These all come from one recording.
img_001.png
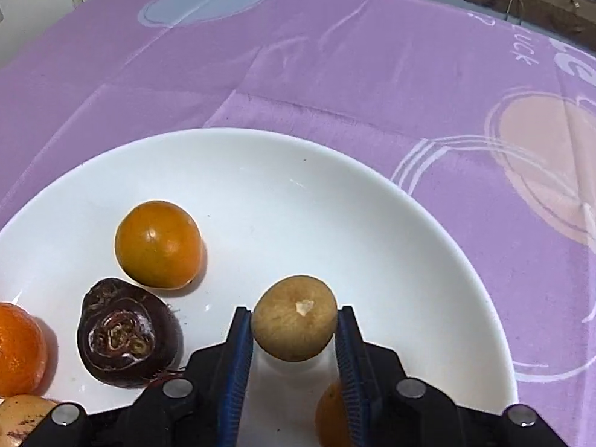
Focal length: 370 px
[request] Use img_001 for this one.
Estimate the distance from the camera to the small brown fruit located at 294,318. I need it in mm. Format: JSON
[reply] {"estimate_mm": 110}
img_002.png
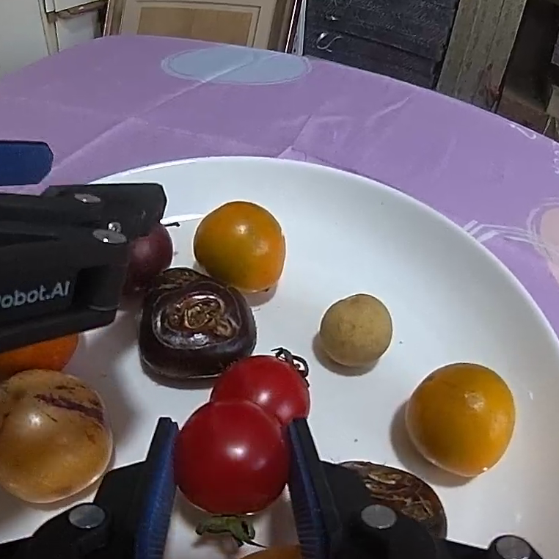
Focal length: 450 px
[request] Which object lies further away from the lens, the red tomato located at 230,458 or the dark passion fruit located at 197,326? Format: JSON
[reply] {"estimate": "dark passion fruit"}
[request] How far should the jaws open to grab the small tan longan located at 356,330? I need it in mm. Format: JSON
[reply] {"estimate_mm": 27}
